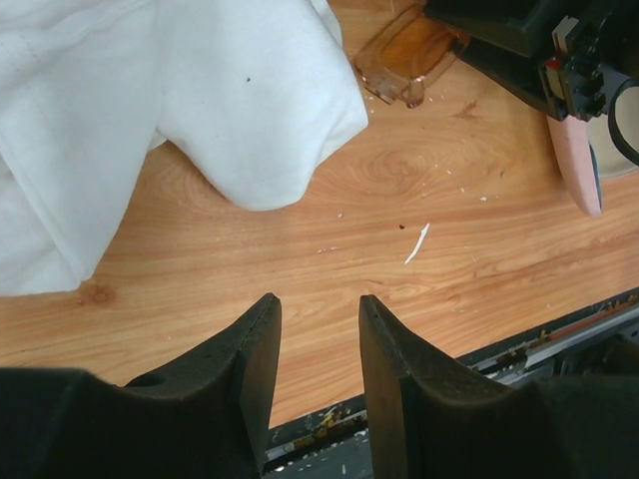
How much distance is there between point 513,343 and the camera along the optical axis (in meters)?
0.42

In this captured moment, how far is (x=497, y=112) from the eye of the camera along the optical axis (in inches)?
12.71

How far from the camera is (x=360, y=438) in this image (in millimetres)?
333

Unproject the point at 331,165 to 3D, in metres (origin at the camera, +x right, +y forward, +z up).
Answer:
(0.008, 0.261, 0.045)

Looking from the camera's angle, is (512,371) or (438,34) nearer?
(438,34)

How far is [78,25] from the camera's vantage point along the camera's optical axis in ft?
0.44

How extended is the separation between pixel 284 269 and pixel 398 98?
0.13m

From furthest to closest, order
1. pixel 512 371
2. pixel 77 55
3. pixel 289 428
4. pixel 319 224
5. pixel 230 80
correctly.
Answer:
pixel 512 371 → pixel 289 428 → pixel 319 224 → pixel 230 80 → pixel 77 55

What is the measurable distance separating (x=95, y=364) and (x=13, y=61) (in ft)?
0.49

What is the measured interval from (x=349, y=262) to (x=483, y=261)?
0.448ft

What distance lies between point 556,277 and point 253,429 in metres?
0.41

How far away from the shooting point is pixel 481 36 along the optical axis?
0.22 m

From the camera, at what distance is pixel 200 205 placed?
22.6cm

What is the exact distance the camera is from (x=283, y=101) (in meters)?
0.20

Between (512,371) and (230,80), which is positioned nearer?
(230,80)

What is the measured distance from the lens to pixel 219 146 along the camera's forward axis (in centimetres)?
19.5

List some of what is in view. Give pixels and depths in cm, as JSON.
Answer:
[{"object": "white cloth", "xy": [89, 100], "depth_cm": 14.7}]

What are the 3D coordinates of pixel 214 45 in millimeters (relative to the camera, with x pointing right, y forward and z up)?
(-43, 175, 79)
